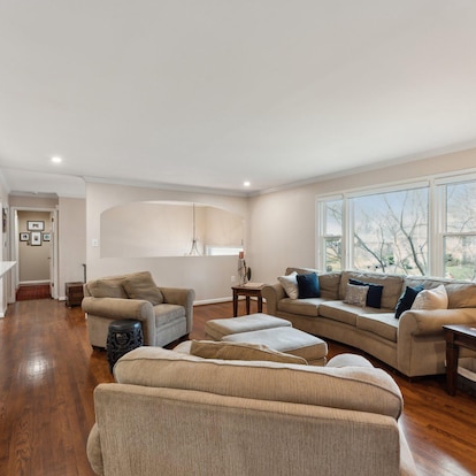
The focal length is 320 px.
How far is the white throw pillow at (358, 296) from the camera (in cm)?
395.9
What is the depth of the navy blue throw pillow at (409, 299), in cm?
327.5
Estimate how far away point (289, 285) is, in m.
4.44
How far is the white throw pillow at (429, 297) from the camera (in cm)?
300.0
